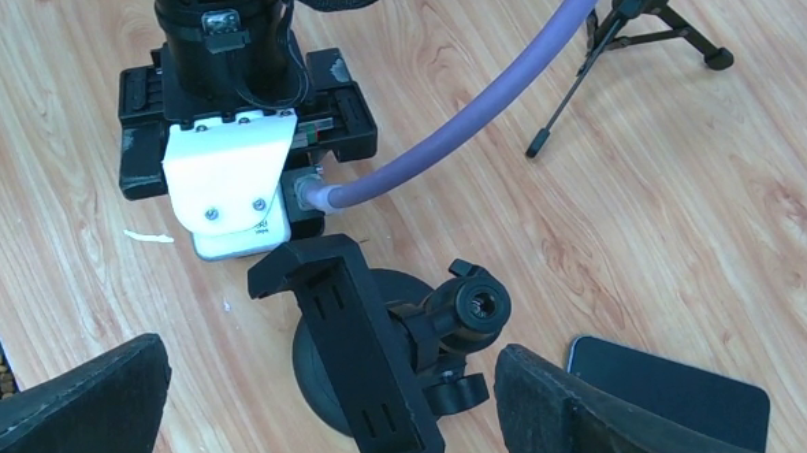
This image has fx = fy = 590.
forward reach from the fingertips to the phone at pixel [706, 401]	110 mm.
gap fingertips the small white scrap at pixel [134, 236]	287 mm.
lateral move to align with the phone at pixel [706, 401]	Right: 247 mm.
